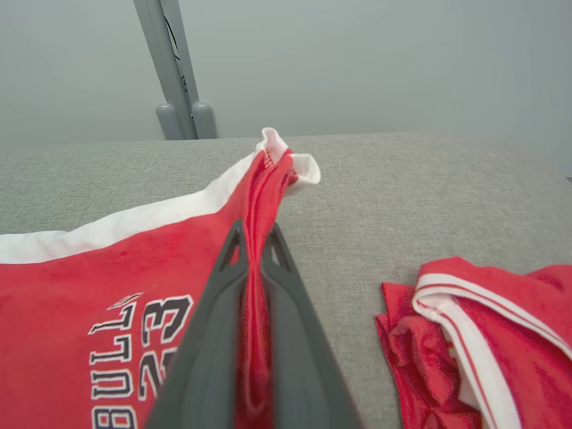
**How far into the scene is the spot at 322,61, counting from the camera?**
approx. 48.3cm

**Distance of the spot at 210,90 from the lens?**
approx. 51.5cm

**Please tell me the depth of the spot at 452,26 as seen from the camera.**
approx. 44.9cm

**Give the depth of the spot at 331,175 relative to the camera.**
approx. 25.9cm

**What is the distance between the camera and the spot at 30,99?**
approx. 50.4cm

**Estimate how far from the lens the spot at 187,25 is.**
approx. 43.0cm

